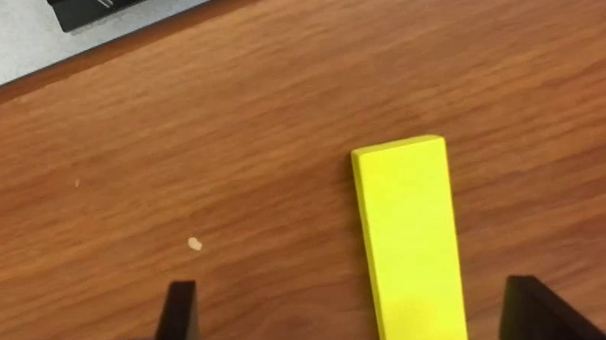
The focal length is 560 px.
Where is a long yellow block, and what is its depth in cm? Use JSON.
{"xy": [414, 266], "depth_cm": 20.2}
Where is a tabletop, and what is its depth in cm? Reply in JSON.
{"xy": [34, 251], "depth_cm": 21.7}
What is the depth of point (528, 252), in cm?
21.7
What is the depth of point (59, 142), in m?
0.206
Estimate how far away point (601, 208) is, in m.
0.212
